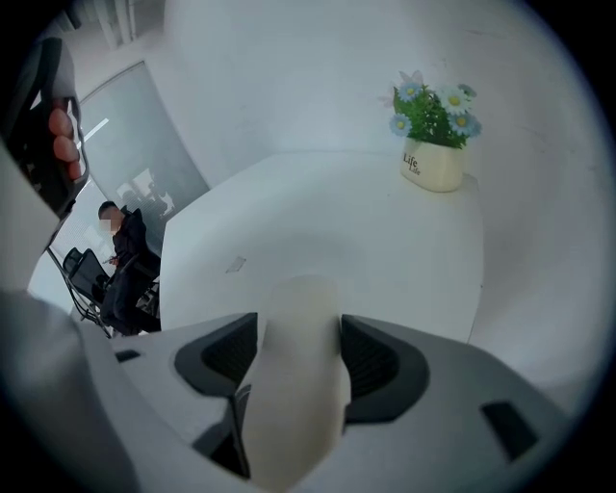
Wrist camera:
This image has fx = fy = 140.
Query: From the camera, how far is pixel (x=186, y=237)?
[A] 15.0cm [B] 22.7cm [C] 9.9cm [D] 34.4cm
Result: D
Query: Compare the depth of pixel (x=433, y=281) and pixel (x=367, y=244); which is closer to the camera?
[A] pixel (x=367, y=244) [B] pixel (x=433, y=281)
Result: B
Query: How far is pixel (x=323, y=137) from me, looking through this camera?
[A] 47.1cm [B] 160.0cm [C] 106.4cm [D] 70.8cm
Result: A
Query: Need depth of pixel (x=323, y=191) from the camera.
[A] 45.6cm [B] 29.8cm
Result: B
